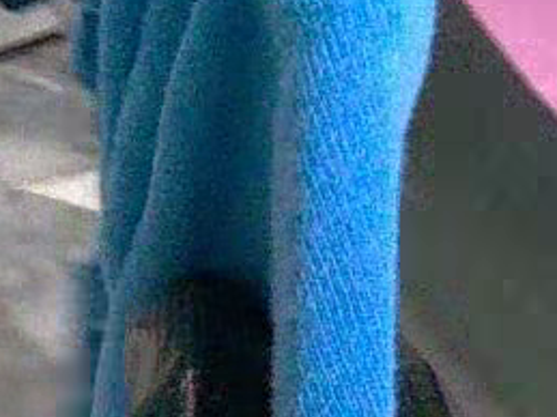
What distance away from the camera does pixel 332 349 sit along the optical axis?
0.190ft

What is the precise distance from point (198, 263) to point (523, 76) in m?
0.58

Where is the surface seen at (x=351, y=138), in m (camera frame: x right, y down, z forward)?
(0.005, -0.005, 0.062)

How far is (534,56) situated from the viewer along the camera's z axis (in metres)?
0.65

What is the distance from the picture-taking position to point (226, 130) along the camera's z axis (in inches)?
3.23

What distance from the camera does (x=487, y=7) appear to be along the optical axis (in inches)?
26.86

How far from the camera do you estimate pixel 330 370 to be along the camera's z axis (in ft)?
0.19

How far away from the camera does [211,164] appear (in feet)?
0.28

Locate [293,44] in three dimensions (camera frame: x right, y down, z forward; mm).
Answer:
(1, -12, 66)

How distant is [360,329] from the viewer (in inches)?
2.30

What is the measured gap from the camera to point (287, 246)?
0.06m

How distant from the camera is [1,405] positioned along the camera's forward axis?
0.89 m

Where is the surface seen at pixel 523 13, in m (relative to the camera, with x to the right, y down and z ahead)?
(0.178, -0.141, 0.678)

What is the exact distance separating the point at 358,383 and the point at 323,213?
0.01 metres
